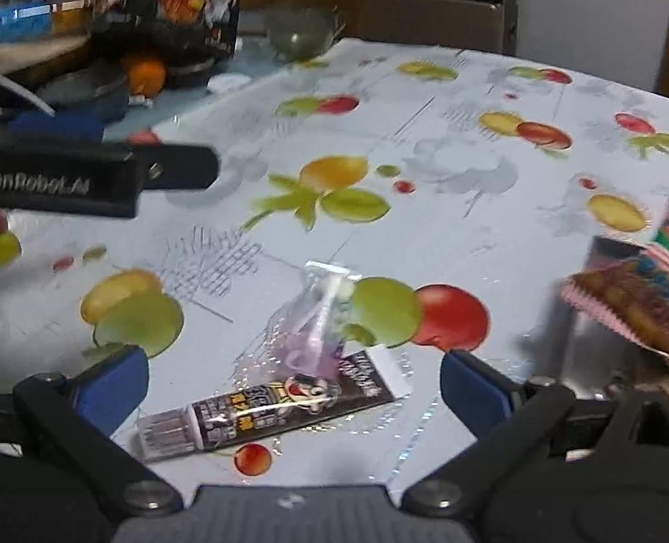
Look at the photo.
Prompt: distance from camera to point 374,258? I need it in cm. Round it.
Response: 32 centimeters

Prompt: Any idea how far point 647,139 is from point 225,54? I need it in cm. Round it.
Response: 57 centimeters

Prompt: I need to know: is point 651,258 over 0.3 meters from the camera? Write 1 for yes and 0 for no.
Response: 0

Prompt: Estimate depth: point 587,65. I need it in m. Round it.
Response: 1.29 meters

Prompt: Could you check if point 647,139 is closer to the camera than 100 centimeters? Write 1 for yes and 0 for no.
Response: 1

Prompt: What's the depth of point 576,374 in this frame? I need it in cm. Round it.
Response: 23 centimeters

